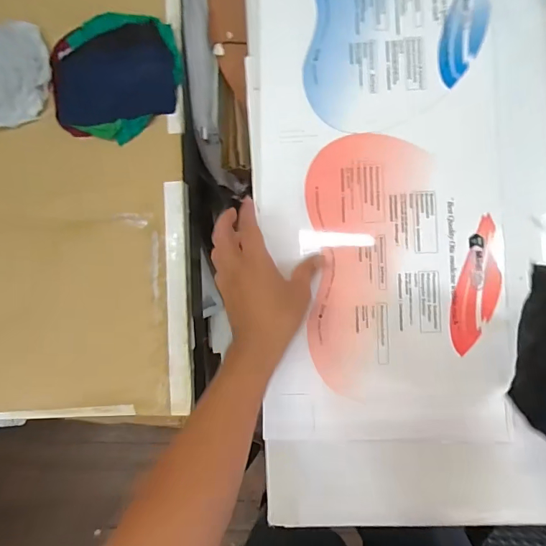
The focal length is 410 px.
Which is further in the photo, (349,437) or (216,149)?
(216,149)

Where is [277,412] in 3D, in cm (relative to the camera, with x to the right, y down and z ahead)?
(0.6, 16.0, 46.5)

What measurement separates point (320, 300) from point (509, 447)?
25.7cm

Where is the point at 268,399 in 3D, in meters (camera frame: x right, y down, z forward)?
(-0.005, 0.145, 0.467)

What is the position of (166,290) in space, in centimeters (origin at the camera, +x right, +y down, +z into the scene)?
(-14.1, 2.4, 54.7)

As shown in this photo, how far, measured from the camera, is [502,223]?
45.0 cm

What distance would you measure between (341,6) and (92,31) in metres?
0.352

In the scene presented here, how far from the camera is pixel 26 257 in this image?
930 mm

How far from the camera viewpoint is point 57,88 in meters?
0.588

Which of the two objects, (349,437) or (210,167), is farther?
(210,167)

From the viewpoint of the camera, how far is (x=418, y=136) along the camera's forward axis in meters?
0.472

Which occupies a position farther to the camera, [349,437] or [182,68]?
[182,68]

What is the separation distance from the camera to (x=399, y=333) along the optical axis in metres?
0.453

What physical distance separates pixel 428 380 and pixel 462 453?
0.086 m

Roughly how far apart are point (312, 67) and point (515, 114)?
0.805 feet

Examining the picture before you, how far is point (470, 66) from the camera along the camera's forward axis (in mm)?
469

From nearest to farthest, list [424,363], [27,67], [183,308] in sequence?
1. [424,363]
2. [183,308]
3. [27,67]

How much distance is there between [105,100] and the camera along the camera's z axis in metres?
0.585

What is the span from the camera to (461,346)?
0.443 metres

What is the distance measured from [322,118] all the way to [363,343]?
0.270m

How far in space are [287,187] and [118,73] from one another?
313 millimetres

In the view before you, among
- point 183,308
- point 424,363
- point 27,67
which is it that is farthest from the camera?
point 27,67

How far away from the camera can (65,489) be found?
1.648 meters
